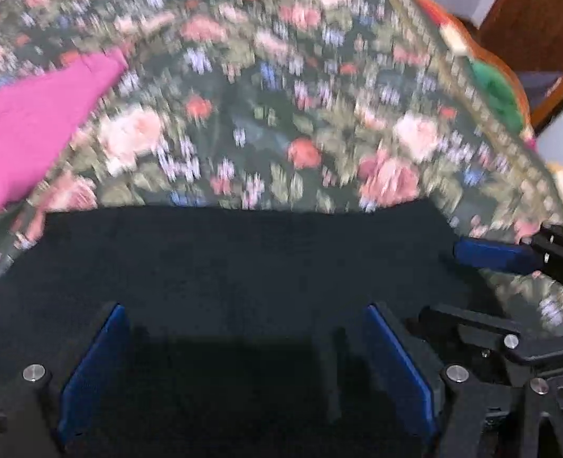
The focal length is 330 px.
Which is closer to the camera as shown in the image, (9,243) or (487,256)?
(487,256)

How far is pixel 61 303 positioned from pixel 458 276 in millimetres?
239

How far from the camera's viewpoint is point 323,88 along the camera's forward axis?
0.273 meters

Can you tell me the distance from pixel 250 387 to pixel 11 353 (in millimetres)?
138

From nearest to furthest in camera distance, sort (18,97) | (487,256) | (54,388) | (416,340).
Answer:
1. (54,388)
2. (416,340)
3. (487,256)
4. (18,97)

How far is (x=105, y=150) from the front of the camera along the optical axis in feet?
0.671

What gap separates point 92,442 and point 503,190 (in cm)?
36.2

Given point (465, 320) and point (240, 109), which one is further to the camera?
point (240, 109)

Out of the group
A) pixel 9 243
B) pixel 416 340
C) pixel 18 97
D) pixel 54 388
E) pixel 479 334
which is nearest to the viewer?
pixel 54 388

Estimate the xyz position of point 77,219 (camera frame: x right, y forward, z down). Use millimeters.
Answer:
(-120, 165, -5)

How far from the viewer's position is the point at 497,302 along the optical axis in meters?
0.182

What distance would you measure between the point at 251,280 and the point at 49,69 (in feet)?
1.270

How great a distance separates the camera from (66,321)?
0.140 m

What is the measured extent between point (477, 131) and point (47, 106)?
469 mm

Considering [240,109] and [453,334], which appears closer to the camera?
[453,334]

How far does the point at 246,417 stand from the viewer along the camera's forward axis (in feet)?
0.420

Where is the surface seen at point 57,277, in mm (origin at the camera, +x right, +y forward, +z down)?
(-125, 150, 29)

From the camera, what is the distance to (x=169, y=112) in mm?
221

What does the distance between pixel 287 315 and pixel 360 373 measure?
0.048 m

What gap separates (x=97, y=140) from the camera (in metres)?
0.207

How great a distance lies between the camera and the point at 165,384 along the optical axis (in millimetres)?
131

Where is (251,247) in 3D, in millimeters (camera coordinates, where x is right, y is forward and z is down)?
(-16, 174, 10)

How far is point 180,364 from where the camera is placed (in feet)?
0.452
